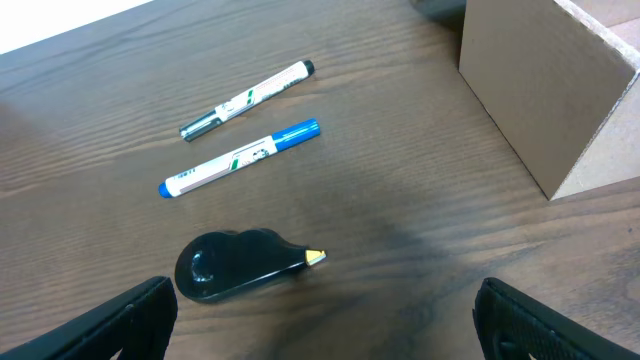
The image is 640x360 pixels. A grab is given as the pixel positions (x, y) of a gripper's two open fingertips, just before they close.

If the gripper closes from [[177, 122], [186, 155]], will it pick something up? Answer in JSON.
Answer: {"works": false, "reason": "slips"}

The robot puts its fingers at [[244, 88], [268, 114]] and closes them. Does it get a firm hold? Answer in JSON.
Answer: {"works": true}

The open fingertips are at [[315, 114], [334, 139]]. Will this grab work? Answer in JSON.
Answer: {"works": false, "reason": "slips"}

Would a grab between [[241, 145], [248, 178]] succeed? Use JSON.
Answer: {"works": true}

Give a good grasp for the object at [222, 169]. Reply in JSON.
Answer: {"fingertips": [[238, 145], [245, 180]]}

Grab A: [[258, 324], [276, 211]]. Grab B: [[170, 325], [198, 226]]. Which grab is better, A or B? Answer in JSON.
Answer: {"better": "A", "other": "slips"}

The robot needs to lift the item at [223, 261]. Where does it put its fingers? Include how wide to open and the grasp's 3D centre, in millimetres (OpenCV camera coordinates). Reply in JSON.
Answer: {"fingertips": [[247, 316], [259, 221]], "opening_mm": 64, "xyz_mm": [-45, 55, 213]}

